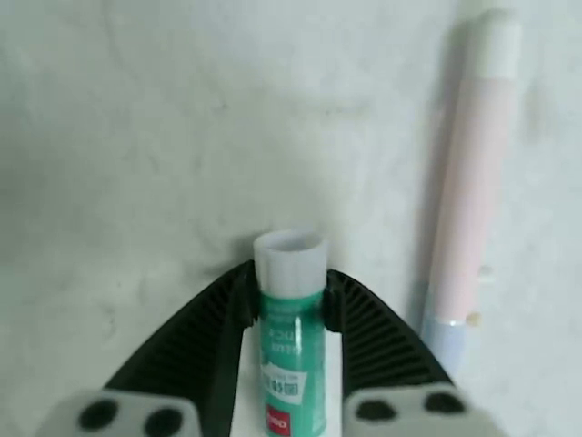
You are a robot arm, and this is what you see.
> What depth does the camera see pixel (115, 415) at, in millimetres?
74
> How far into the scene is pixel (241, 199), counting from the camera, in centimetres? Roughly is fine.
16
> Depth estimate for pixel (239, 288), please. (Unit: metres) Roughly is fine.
0.12
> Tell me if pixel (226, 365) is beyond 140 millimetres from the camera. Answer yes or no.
No
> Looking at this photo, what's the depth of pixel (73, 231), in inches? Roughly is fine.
6
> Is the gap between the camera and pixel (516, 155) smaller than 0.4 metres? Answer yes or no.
Yes
